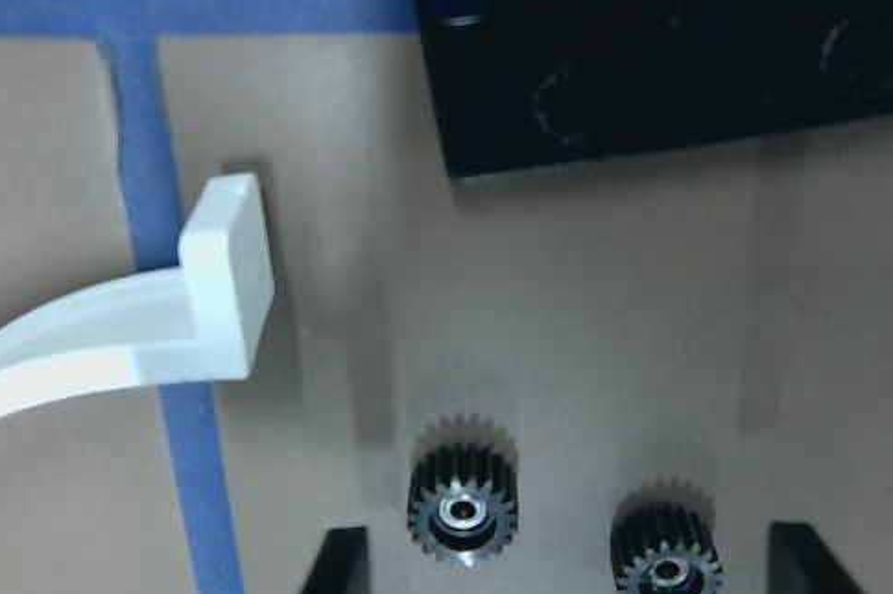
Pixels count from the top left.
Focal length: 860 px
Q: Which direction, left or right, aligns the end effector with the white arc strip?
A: left
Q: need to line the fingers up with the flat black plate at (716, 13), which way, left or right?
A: right
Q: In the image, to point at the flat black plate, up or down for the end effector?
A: up
